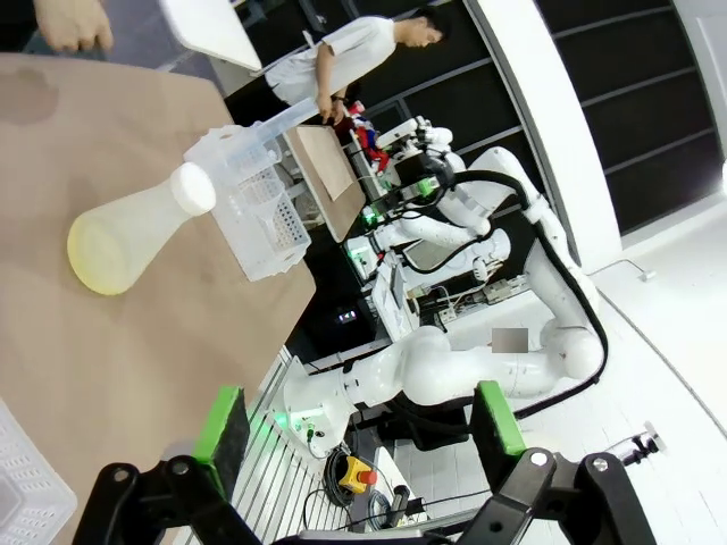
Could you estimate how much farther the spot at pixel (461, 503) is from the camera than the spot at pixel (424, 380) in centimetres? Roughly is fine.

It's 191 cm farther away.

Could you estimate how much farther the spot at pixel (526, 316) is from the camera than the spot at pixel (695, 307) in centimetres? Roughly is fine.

It's 140 cm farther away.

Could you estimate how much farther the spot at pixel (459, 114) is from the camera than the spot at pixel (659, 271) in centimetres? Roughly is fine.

It's 88 cm farther away.

